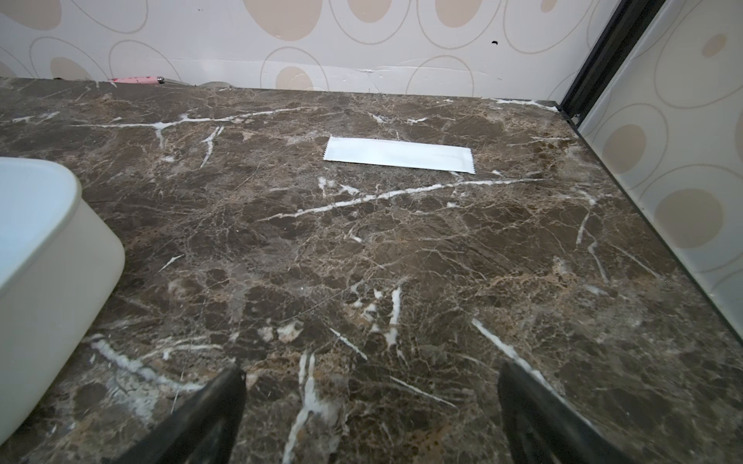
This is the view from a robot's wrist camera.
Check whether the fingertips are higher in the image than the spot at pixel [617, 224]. no
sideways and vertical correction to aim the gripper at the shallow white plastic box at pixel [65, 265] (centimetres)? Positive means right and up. [-16.3, +1.1]
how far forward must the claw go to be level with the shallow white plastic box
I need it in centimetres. 5.2
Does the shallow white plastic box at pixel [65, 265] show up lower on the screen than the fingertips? no
